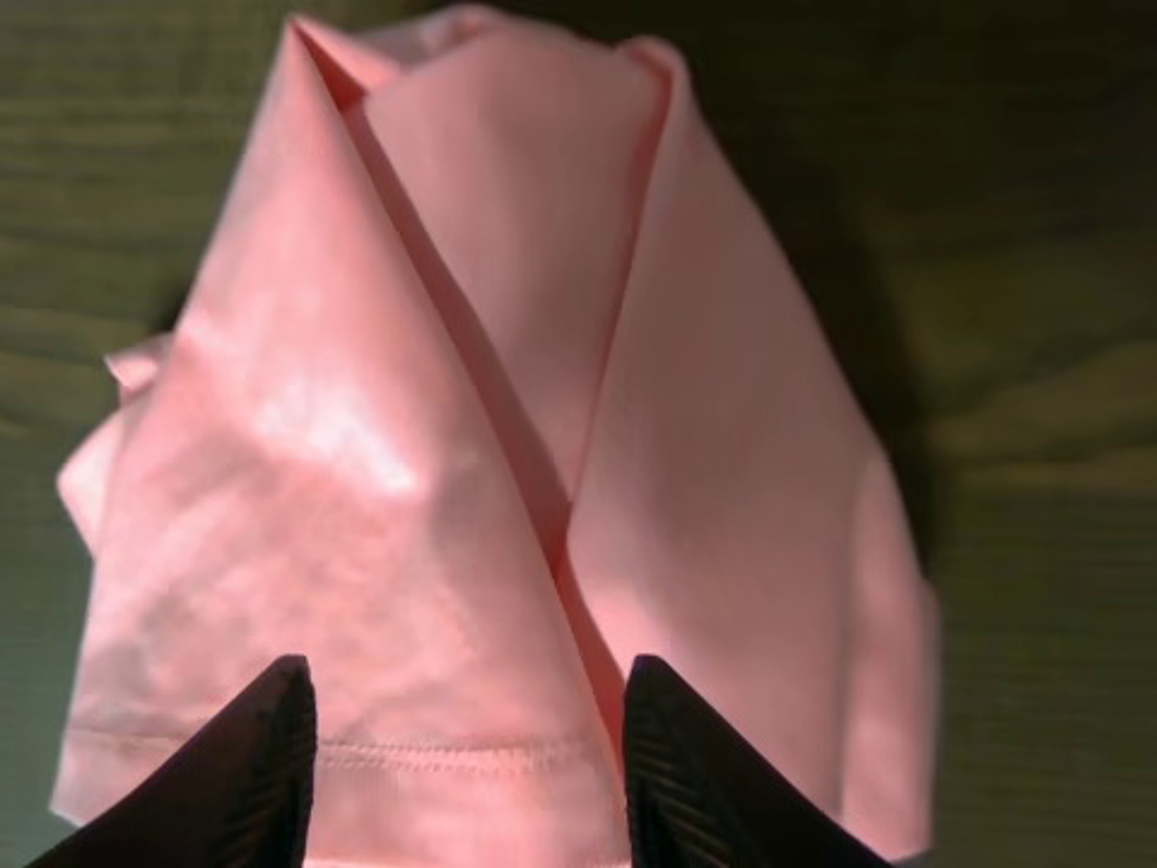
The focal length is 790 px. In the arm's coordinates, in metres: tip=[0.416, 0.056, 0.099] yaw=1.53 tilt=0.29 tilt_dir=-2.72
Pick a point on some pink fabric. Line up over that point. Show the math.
Pink fabric: at (480, 466)
Where the gripper would land: (529, 496)
Offset right in the image ≈ -0.005 m
Offset up in the image ≈ 0.021 m
Image right, in the arm's axes = (cos(yaw), sin(yaw)) = (cos(1.53), sin(1.53)) = (0.041, 0.999)
Image up, in the arm's axes = (-sin(yaw), cos(yaw)) = (-0.999, 0.041)
Move = offset right * image right + offset up * image up = -0.005 * (0.041, 0.999) + 0.021 * (-0.999, 0.041) = (-0.021, -0.004) m
New position = tip + move = (0.416, 0.056) + (-0.021, -0.004) = (0.395, 0.052) m
Distance to move = sqrt((-0.021)^2 + (-0.004)^2) = 0.021 m
Already lined up (within 0.02 m)? 0.021 >= 0.02, so no
